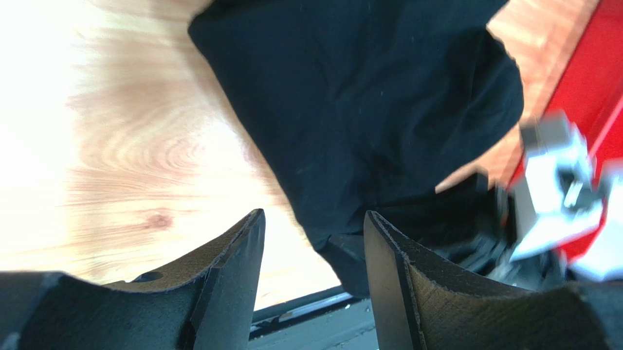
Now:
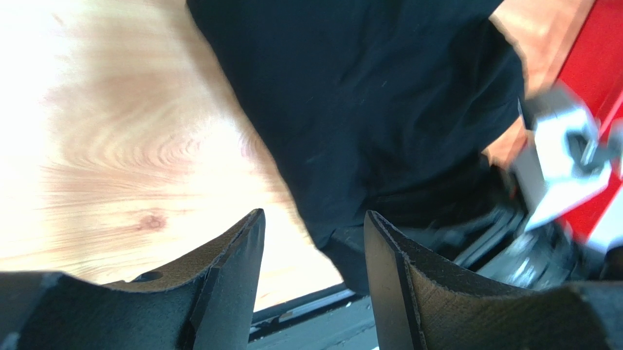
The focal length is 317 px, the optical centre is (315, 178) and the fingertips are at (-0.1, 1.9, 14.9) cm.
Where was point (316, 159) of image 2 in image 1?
[305, 170]
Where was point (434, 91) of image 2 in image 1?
[430, 99]
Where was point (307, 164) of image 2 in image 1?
[298, 174]
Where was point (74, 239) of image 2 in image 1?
[87, 236]
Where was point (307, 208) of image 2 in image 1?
[303, 213]
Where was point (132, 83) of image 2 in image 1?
[143, 92]
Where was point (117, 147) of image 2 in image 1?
[128, 150]
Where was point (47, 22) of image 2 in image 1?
[69, 36]
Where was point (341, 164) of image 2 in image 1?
[338, 169]
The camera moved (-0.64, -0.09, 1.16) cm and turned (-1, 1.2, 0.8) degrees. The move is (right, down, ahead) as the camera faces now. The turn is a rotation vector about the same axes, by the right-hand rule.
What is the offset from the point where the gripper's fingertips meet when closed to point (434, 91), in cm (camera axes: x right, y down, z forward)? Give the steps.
Match in image 1: (430, 99)
Lens distortion: small
Without the rotation = (430, 99) rotated by (1, -1.2, -0.8) degrees = (422, 92)
Parallax in x = 422 - 434 = -12 px
Pixels from centre = 422 - 315 = 107 px
Depth = (focal length · move right - pixels from centre · move ahead) / parallax = (317 · (-0.64) - 107 · 1.16) / (-12) = (-202.88 - 124.12) / (-12) = -327 / (-12) = 27.2 cm
Right of the camera = (x - centre x) · depth / focal length = (434 - 315) · 27.2 / 317 = 10.2 cm
Down from the camera = (y - centre y) · depth / focal length = (91 - 178) · 27.2 / 317 = -7.5 cm
Offset = (right, down, depth) - fingertips = (10.2, -7.5, 27.2) - (-0.1, 1.9, 14.9) = (10.3, -9.4, 12.3) cm
Between the fingers? no
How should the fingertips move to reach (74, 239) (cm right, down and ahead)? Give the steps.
Match in image 1: (87, 236)
Lens distortion: small
Without the rotation = (87, 236) rotated by (1, -1.2, -0.8) degrees = (78, 234)
Parallax in y = 234 - 239 = -5 px, too small to triangulate
Depth by eye ≈ 18.2 cm
Right of the camera ≈ -14.1 cm
Down from the camera ≈ 3.6 cm
Offset = (right, down, depth) - fingertips = (-14.1, 3.6, 18.2) - (-0.1, 1.9, 14.9) = (-14.0, 1.7, 3.3) cm
Between the fingers? no
